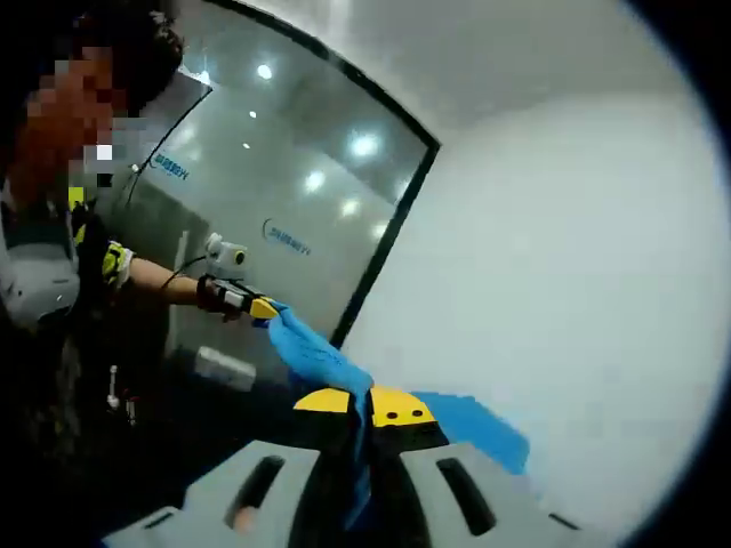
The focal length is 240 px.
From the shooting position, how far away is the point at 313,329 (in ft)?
3.619

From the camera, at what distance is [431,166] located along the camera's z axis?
129.2 centimetres

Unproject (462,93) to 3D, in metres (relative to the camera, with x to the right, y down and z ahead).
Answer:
(0.553, -1.023, 0.991)

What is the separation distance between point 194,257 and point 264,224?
0.336 m

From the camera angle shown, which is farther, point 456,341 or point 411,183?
point 411,183

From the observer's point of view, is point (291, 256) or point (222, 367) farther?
point (291, 256)

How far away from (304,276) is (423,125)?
3.830 ft

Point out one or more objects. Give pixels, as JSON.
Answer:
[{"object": "blue cloth", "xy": [326, 360]}, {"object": "person", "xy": [51, 240]}]

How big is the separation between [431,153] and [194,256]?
139.7 cm

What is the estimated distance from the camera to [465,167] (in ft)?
3.370

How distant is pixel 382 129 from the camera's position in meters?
1.161

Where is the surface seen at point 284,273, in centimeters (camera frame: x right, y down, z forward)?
(-34.5, -0.1, 100.6)

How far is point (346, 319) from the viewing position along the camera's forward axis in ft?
3.795

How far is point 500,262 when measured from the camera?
667mm

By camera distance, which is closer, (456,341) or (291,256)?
(456,341)

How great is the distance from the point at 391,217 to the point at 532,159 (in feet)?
2.547

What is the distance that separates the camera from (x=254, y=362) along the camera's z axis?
3.217 feet

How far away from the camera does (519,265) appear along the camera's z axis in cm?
60.7
